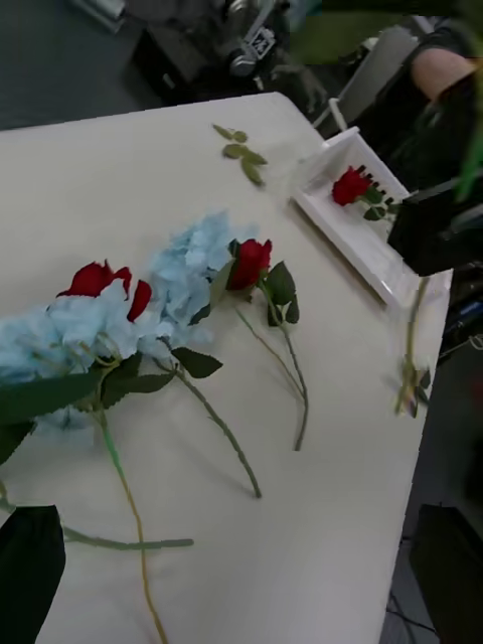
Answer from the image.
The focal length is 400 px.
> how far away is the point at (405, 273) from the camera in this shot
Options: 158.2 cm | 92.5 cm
92.5 cm
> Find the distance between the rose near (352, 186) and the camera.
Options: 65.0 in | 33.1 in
33.1 in
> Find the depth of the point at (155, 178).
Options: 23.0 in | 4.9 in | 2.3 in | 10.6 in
23.0 in
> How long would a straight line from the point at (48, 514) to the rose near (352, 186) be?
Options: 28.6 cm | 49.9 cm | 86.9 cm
86.9 cm
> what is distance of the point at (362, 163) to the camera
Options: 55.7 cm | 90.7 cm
90.7 cm
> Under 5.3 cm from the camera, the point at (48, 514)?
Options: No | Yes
No
